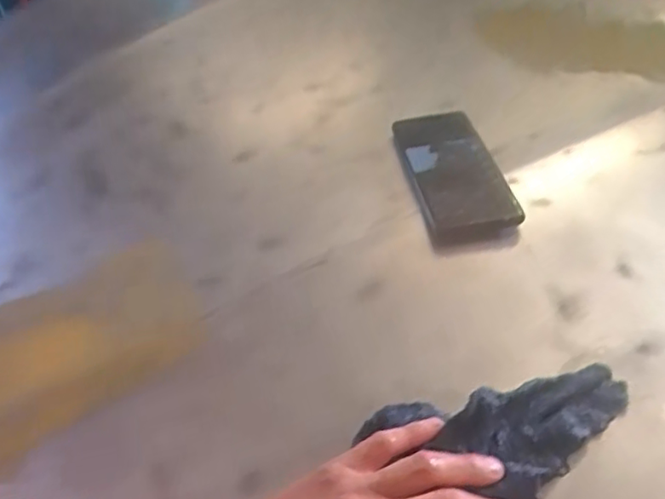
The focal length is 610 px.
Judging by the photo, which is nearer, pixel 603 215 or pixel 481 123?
pixel 603 215

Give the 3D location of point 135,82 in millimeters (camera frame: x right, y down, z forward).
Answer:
(-254, -216, 785)

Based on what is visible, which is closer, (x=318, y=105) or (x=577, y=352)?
(x=577, y=352)

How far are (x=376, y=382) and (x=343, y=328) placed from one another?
0.05 metres

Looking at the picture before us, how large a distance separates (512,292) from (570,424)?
11.9 centimetres

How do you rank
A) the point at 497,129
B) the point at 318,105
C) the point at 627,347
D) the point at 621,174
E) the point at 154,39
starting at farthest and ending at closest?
the point at 154,39 → the point at 318,105 → the point at 497,129 → the point at 621,174 → the point at 627,347

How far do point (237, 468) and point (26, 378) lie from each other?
7.60 inches

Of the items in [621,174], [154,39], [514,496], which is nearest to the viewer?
[514,496]

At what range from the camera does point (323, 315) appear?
47.0 centimetres

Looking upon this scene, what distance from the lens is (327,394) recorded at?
0.42 meters

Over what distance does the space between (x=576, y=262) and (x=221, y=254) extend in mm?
292

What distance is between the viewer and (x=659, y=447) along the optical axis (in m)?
0.38

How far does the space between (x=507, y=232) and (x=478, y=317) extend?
88 millimetres

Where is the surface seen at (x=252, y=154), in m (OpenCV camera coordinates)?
(-0.082, -0.097, 0.622)

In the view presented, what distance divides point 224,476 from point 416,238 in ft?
0.79

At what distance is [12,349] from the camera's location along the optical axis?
489 mm

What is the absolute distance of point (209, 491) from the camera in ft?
1.32

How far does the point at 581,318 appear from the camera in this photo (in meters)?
0.46

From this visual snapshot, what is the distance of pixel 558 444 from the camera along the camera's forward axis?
38.1 centimetres

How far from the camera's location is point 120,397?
1.493 feet

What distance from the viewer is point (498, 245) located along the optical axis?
1.646 feet

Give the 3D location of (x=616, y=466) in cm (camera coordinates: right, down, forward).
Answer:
(17.4, 13.3, 37.2)
